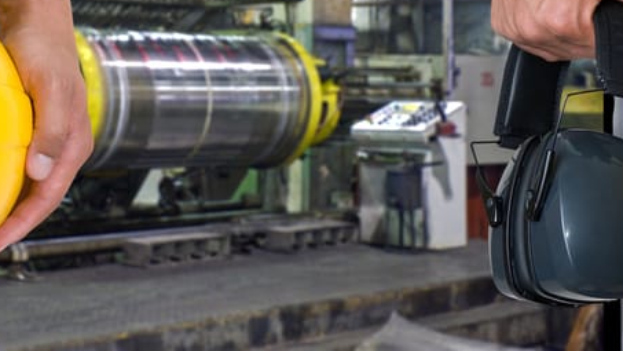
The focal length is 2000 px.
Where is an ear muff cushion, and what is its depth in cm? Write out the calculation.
Position in the image: (528, 226)
Opposite edges: (530, 299), (532, 139)
Size in the image = √((532 - 530)² + (299 - 139)²) = 160 px
Real size ≈ 10.8 cm
Distance from the camera = focal length · real size / size in the image = 2000 · 10.8 / 160 = 135.0 cm
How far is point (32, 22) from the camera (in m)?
1.322
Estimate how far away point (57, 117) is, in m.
1.289
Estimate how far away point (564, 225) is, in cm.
132.2
